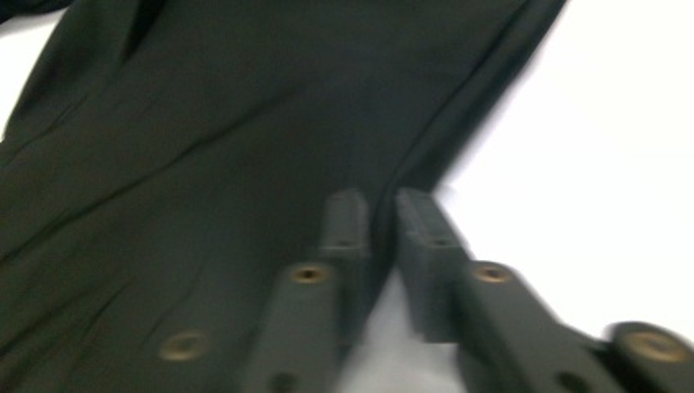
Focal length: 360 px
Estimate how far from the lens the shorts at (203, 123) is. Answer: 6.7 inches.
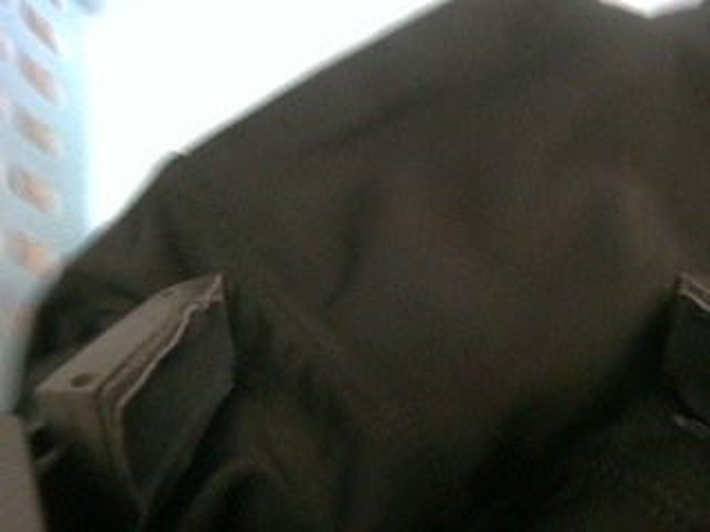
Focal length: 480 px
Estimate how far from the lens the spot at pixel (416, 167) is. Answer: 6.4 inches.
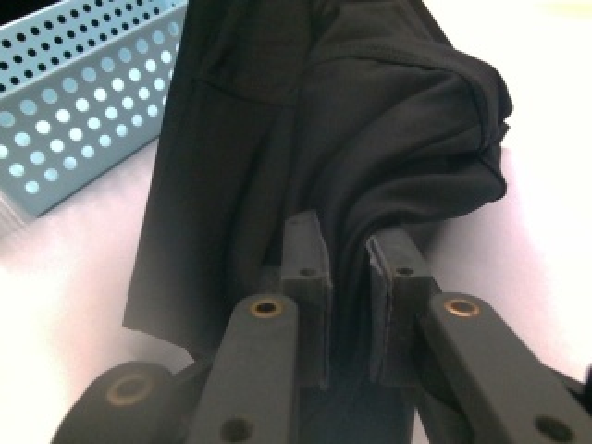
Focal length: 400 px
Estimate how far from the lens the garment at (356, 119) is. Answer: 4.7 inches.
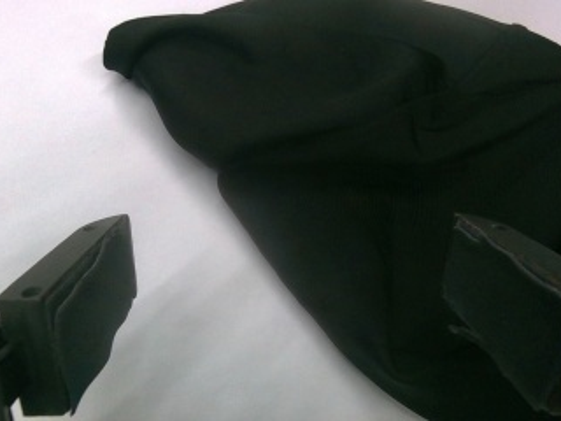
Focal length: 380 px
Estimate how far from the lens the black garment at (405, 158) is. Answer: 6.0 inches.
